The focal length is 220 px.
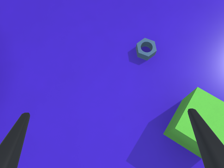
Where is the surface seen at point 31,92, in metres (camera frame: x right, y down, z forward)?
(-0.082, 0.008, 0.221)

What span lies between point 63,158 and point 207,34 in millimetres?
201

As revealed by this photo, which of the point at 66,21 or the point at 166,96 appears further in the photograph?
the point at 66,21

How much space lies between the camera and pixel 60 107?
8.48 inches

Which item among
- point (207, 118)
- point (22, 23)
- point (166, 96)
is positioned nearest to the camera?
point (207, 118)

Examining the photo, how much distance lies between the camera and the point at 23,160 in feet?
0.65

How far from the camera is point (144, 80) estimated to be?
0.738 feet

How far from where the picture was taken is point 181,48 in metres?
0.24

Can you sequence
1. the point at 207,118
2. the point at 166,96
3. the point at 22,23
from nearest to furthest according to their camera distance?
the point at 207,118 → the point at 166,96 → the point at 22,23

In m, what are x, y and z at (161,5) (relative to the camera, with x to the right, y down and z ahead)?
(0.059, -0.093, 0.257)

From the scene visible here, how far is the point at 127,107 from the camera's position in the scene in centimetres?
21.6

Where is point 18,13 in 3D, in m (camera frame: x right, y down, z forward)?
(-0.109, -0.082, 0.252)

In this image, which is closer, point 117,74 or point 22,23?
point 117,74

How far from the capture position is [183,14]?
252mm

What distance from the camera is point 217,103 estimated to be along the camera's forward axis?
176 millimetres

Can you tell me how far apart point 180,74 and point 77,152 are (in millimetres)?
130

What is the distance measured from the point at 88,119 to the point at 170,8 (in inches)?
6.30

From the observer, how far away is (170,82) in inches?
8.84

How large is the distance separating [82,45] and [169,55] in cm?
9.5

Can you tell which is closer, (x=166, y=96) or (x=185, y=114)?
(x=185, y=114)

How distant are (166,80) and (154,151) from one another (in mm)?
72

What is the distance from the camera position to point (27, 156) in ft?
0.66

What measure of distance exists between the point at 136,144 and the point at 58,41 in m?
0.14
